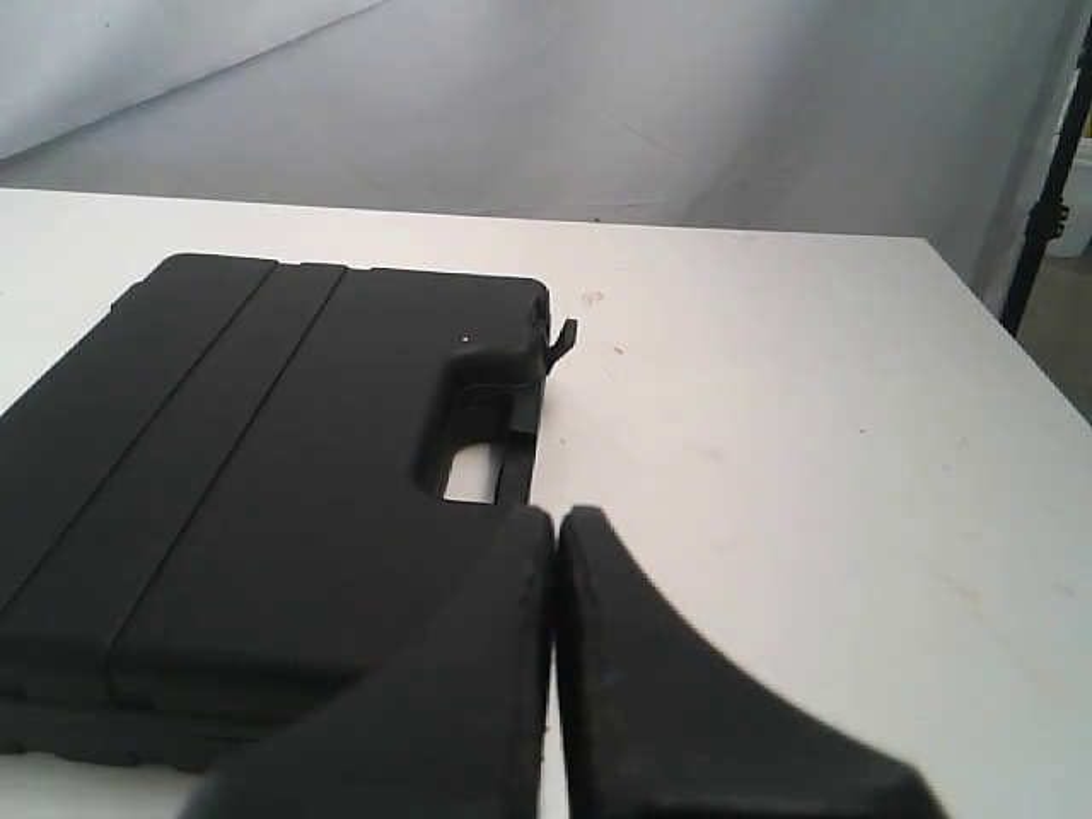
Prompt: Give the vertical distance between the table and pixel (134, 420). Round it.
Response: Around 2 inches.

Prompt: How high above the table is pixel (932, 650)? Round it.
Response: Around 0 inches.

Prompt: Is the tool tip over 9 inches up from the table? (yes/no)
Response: No.

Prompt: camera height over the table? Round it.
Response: Around 11 inches.

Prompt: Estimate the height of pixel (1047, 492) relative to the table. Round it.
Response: Around 0 inches.

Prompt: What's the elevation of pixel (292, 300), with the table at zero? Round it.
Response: Around 2 inches.

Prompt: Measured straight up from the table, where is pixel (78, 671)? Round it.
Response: Around 2 inches.

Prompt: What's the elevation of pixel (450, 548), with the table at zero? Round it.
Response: Around 2 inches.

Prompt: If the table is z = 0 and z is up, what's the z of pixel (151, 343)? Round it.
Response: Around 2 inches.

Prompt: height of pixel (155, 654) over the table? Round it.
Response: Around 2 inches.

